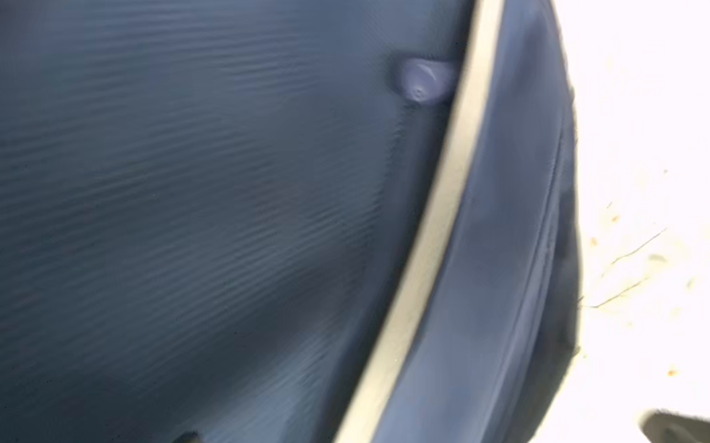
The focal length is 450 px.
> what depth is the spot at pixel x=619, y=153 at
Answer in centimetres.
34.4
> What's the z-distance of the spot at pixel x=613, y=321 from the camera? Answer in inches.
12.9
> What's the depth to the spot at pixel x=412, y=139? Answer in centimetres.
14.9
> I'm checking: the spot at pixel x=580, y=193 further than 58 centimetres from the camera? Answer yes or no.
No
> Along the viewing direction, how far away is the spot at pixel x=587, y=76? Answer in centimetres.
33.7
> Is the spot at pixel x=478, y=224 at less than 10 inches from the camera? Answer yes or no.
Yes
